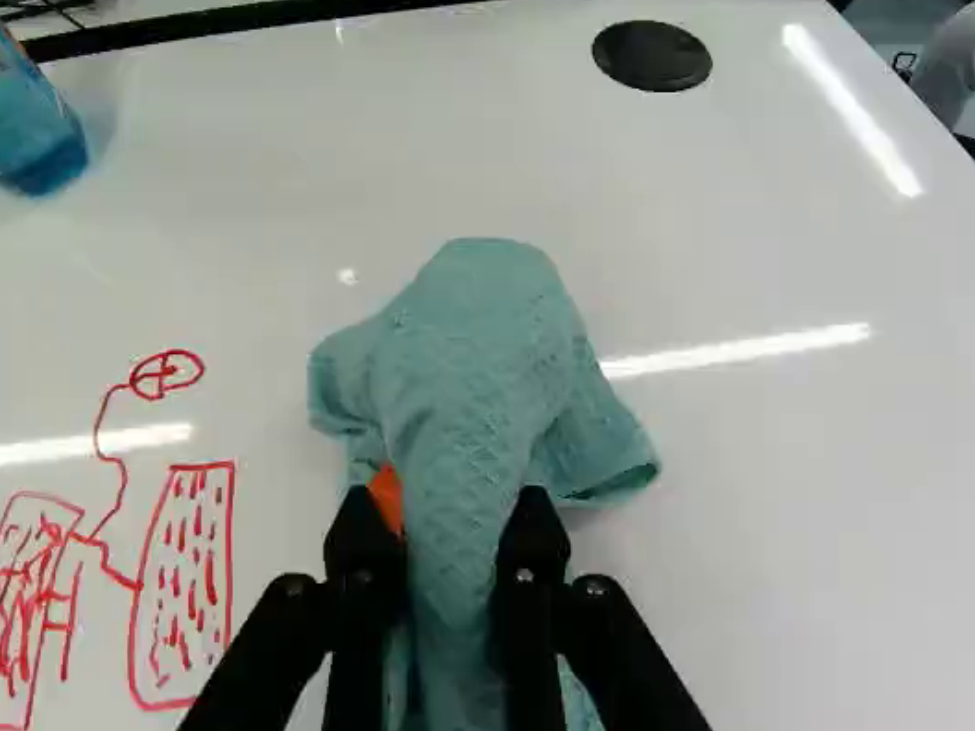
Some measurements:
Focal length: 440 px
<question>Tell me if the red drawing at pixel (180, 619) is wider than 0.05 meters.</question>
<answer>nope</answer>
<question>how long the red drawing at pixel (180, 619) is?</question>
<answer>0.101 meters</answer>
